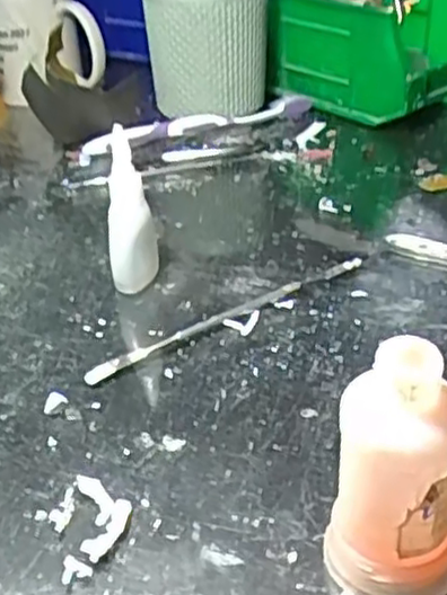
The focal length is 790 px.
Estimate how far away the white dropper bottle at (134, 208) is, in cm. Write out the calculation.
Endpoints: (120, 124), (127, 294)
Actual size ≈ 9.0 cm
Size in pixels = sqrt((127 - 120)^2 + (294 - 124)^2) = 170 px
Distance from the camera = focal length * actual size / size in pixels = 790 * 9.0 / 170 = 41.8 cm
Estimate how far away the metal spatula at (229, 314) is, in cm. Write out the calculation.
Endpoints: (83, 381), (359, 257)
Actual size ≈ 15.4 cm
Size in pixels = sqrt((359 - 83)^2 + (381 - 257)^2) = 303 px
Distance from the camera = focal length * actual size / size in pixels = 790 * 15.4 / 303 = 40.2 cm
